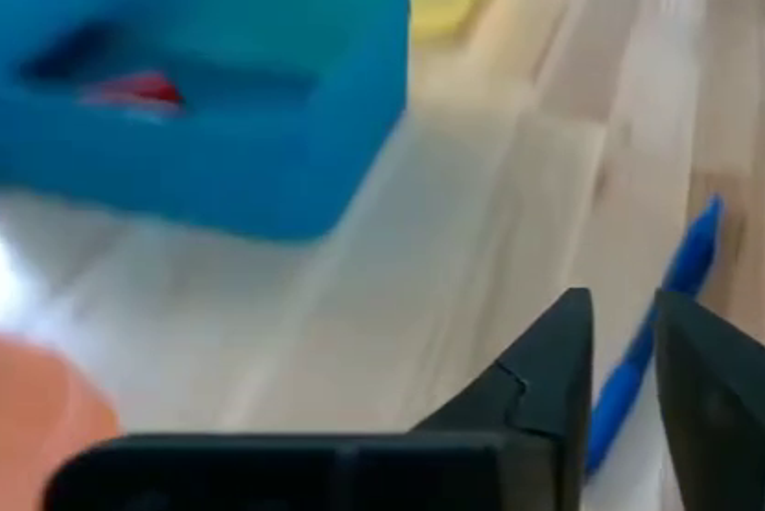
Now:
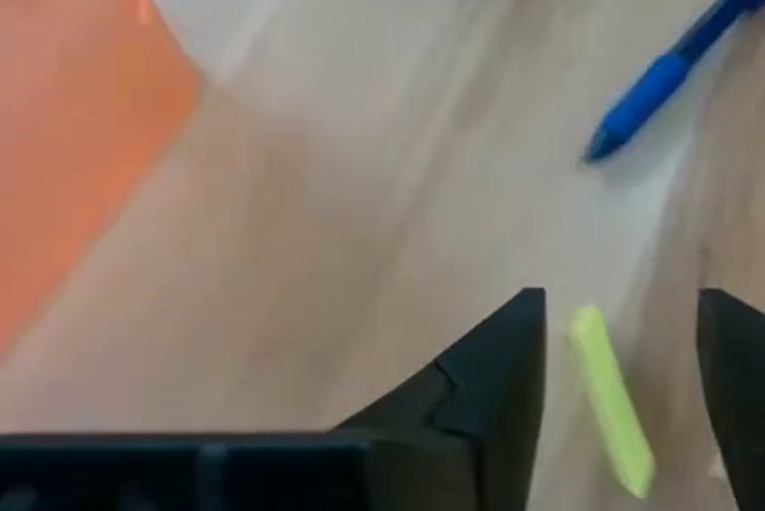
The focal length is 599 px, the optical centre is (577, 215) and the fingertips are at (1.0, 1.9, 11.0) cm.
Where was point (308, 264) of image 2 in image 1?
out of view
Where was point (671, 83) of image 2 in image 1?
[630, 390]
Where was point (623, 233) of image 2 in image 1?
out of view
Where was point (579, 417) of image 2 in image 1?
out of view
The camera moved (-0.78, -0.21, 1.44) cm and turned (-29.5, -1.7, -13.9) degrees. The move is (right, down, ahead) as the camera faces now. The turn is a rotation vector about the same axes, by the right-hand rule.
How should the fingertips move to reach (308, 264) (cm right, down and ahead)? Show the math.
Same point in image 1: out of view, so can't triangulate
Depth ≈ 17.2 cm
Right of the camera = (x − centre x) × depth ÷ focal length = (308 − 577) × 17.2 ÷ 599 = -7.7 cm
Down from the camera = (y − centre y) × depth ÷ focal length = (264 − 215) × 17.2 ÷ 599 = 1.4 cm
Offset = (right, down, depth) − fingertips = (-7.7, 1.4, 17.2) − (1.0, 1.9, 11.0) = (-8.7, -0.5, 6.2) cm
Between the fingers? no
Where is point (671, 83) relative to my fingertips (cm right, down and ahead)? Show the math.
Same point in image 1: (630, 390)
Lens distortion: small
With the camera's turn undone = (630, 390) rotated by (29.5, 1.7, 13.9) degrees = (642, 87)
Parallax in x = 642 − 671 = -29 px
Pixels from centre = 642 − 577 = 65 px
Depth = (focal length × move right − pixels from centre × move ahead) ÷ parallax = (599 × (-0.78) − 65 × 1.44) ÷ (-29) = (-467.22 − 93.6) ÷ (-29) = -560.82 ÷ (-29) = 19.3 cm
Right of the camera = (x − centre x) × depth ÷ focal length = (671 − 577) × 19.3 ÷ 599 = 3.0 cm
Down from the camera = (y − centre y) × depth ÷ focal length = (83 − 215) × 19.3 ÷ 599 = -4.3 cm
Offset = (right, down, depth) − fingertips = (3.0, -4.3, 19.3) − (1.0, 1.9, 11.0) = (2.0, -6.2, 8.3) cm
Between the fingers? no
